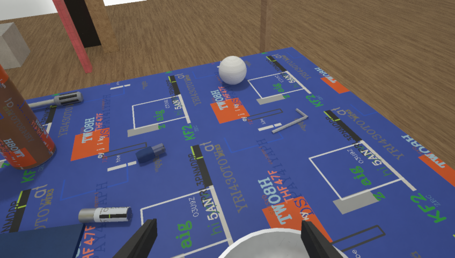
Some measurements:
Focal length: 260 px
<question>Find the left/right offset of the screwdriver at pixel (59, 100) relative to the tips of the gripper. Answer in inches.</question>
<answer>11.1 inches to the left, approximately.</answer>
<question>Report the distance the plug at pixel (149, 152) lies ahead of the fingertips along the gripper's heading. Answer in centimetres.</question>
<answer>Estimated 20.2 centimetres.</answer>
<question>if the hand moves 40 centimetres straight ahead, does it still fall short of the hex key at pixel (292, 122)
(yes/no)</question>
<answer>no</answer>
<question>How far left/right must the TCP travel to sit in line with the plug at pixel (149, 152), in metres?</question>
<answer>0.100 metres to the left or so.</answer>
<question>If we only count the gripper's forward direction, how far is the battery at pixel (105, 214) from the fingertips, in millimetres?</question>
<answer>Around 129 millimetres forward.</answer>
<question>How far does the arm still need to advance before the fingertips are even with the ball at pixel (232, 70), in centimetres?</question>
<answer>Around 32.8 centimetres to go.</answer>
